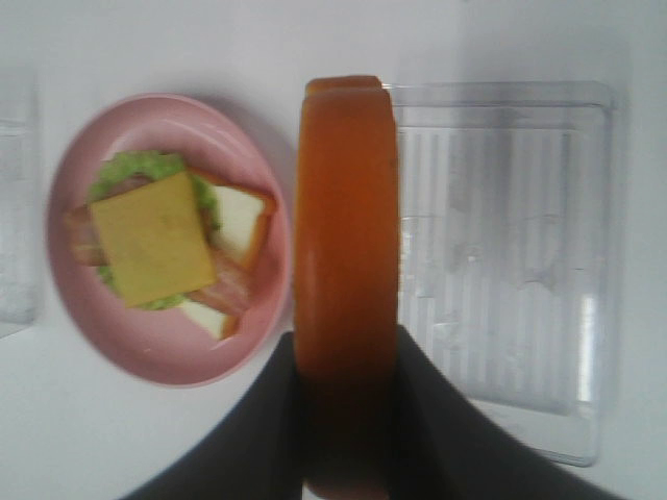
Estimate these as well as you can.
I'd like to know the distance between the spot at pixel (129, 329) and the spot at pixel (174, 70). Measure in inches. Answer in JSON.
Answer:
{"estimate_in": 7.7}
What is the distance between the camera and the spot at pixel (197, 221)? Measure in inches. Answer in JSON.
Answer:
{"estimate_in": 13.7}
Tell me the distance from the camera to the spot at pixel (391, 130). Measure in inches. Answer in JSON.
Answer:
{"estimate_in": 3.9}
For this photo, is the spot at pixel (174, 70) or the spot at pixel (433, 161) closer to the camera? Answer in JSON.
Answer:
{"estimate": "spot at pixel (433, 161)"}
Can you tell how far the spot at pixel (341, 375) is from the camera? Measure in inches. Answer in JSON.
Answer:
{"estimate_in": 3.7}
